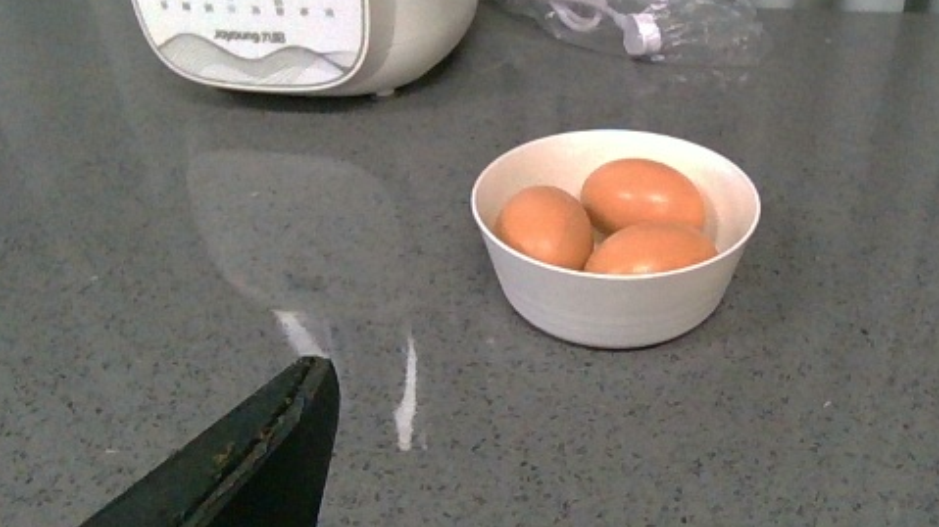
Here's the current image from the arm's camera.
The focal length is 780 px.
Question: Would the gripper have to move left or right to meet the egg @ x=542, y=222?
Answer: left

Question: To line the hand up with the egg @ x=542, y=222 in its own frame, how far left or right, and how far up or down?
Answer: left 22 mm / down 95 mm

